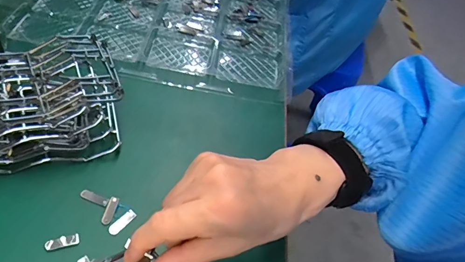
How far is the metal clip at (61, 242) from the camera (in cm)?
31.1
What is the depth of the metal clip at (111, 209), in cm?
33.4
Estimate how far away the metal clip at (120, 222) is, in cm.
32.8
